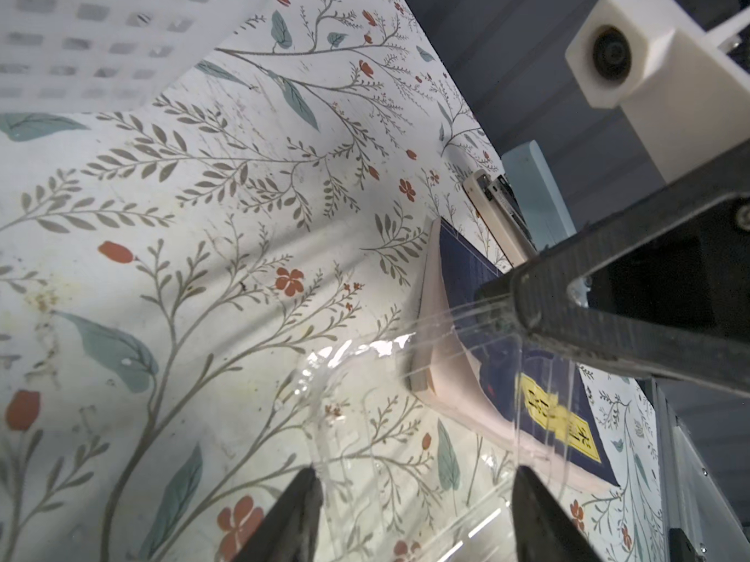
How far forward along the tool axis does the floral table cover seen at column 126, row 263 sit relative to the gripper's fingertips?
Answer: ~53 mm
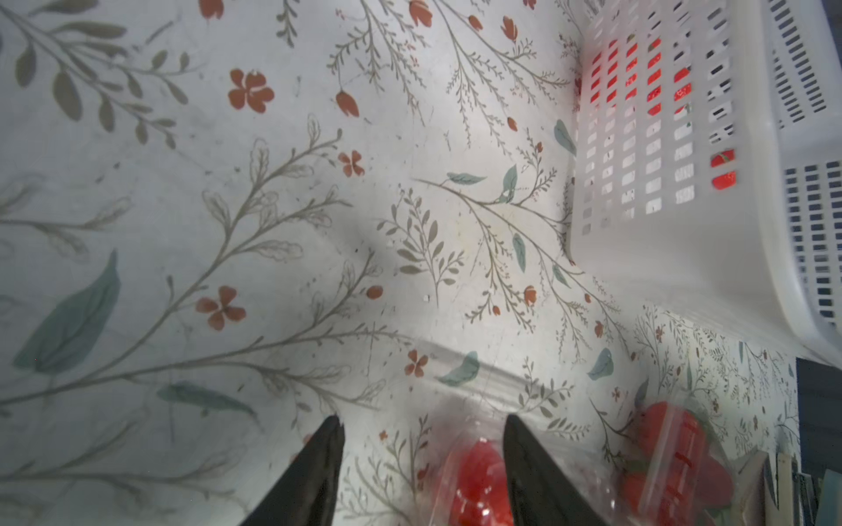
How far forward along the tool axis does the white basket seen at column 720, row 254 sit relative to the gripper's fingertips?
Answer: ~42 mm
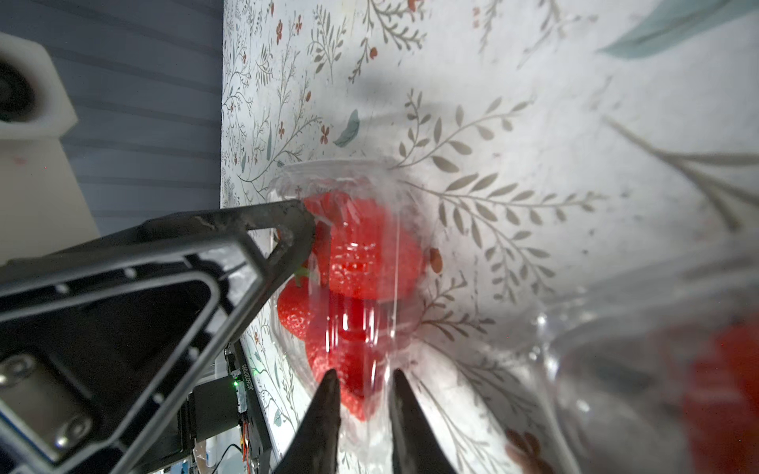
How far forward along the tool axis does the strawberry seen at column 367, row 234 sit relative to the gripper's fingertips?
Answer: ~22 mm
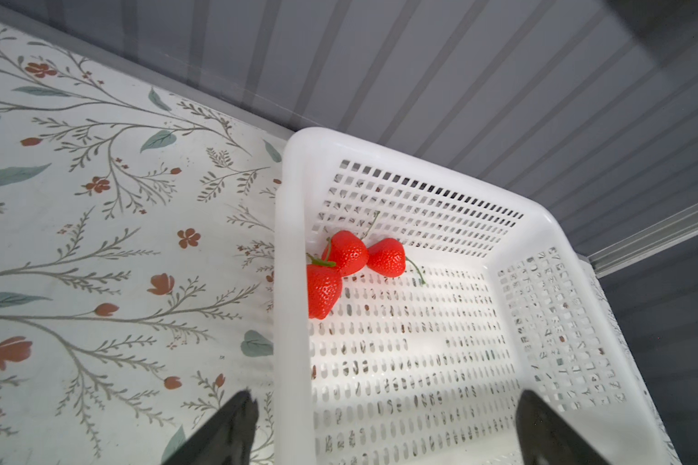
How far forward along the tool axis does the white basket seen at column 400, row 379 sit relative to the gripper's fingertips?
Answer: ~134 mm
